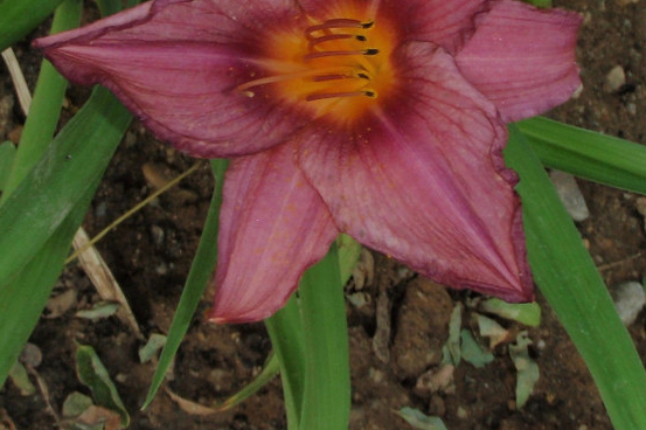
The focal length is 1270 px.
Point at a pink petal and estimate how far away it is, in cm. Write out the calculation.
Location: (187, 68)
Opposite edges: (37, 40), (304, 119)
Apparent size = √((304 - 37)² + (119 - 40)²) = 278 px
Actual size ≈ 6.6 cm
Distance from the camera = focal length × actual size / apparent size = 1270 × 6.6 / 278 = 30.2 cm
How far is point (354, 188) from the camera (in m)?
0.30
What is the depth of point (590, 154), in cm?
38.3
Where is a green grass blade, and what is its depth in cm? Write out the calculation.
Location: (192, 284)
Opposite edges: (147, 406), (227, 163)
Apparent size = √((227 - 147)² + (406 - 163)²) = 256 px
Actual size ≈ 7.2 cm
Distance from the camera = focal length × actual size / apparent size = 1270 × 7.2 / 256 = 35.7 cm
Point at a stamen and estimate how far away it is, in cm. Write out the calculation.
Location: (340, 53)
Opposite edges: (304, 55), (380, 51)
Apparent size = √((380 - 304)² + (55 - 51)²) = 76 px
Actual size ≈ 1.9 cm
Distance from the camera = focal length × actual size / apparent size = 1270 × 1.9 / 76 = 31.8 cm
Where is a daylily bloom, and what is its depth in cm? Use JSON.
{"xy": [340, 75], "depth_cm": 31.0}
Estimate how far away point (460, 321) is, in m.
0.51
